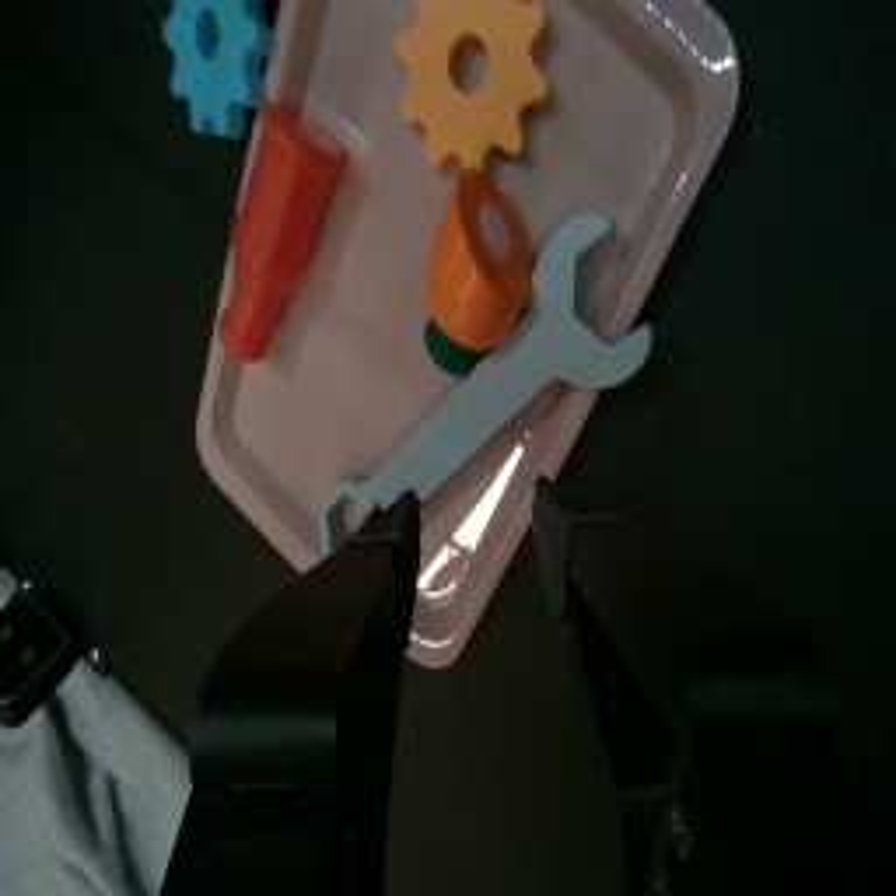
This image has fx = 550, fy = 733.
| the red-orange stick-shaped toy at (274, 229) real width | 3.1 cm |
| front-most of the pale pink rectangular plastic tray at (666, 106), the red-orange stick-shaped toy at (274, 229) | The pale pink rectangular plastic tray |
| camera depth of the blue toy gear at (218, 43) | 20.5 cm |
